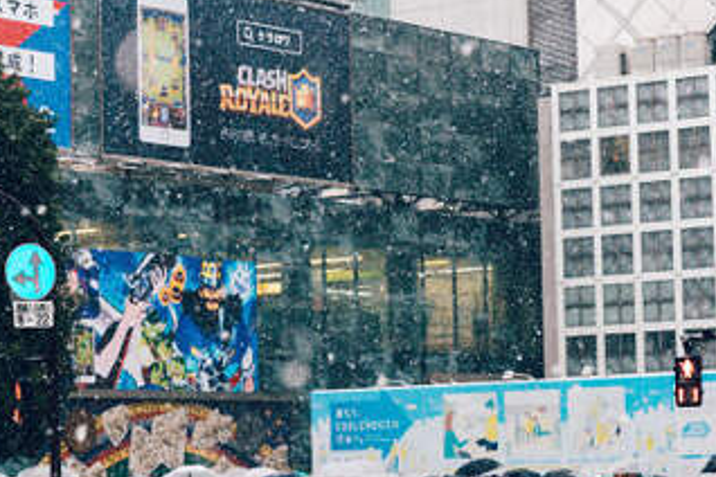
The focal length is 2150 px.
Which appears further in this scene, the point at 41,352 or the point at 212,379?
the point at 212,379

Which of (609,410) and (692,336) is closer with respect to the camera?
(692,336)

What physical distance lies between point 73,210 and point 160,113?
4512 mm

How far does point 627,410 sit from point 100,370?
92.9 ft

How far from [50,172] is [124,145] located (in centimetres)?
2863

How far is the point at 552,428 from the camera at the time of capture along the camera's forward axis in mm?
48074

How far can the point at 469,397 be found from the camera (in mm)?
49571

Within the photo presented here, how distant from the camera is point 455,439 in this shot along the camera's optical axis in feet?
163

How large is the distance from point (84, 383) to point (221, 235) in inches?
397

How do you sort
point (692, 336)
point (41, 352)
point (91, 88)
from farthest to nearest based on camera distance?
point (91, 88), point (41, 352), point (692, 336)

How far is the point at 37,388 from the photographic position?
41.0 m

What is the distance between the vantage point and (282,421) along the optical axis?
259ft

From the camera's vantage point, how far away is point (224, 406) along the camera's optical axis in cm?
7628

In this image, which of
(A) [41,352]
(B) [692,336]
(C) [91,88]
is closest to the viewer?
(B) [692,336]

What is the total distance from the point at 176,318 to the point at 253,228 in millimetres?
6202

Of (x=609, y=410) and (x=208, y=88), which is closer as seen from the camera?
(x=609, y=410)

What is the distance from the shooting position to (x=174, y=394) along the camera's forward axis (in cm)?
7365

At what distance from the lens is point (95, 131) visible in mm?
72024

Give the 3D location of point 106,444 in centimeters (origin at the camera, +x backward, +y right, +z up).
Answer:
(-7179, -838, -688)

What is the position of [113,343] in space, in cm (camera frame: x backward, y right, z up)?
(-7161, -813, -349)

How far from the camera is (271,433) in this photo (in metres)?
78.0

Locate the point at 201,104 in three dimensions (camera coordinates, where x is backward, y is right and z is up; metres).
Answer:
(-75.28, -5.46, 4.68)

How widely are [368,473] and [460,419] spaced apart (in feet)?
11.3
